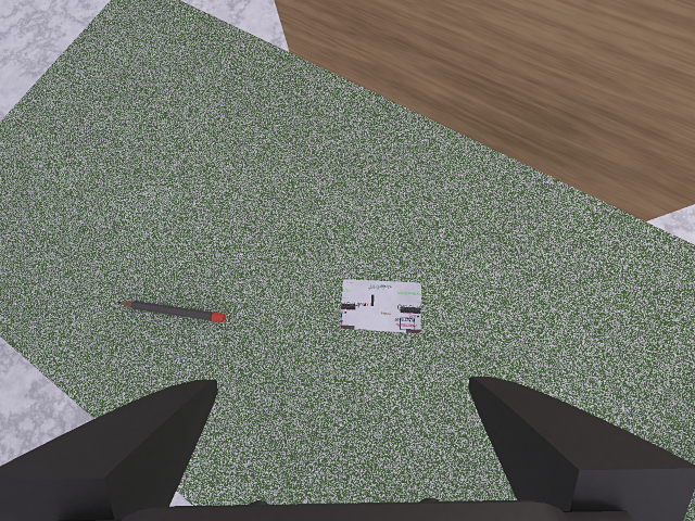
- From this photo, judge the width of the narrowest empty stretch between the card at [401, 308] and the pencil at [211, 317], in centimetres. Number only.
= 12.9
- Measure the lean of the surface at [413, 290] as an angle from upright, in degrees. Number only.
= 90
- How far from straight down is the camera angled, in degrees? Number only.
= 13
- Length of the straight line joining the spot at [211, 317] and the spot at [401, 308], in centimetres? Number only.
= 20.8
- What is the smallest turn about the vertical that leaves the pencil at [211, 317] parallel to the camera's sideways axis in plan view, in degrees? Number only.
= 8
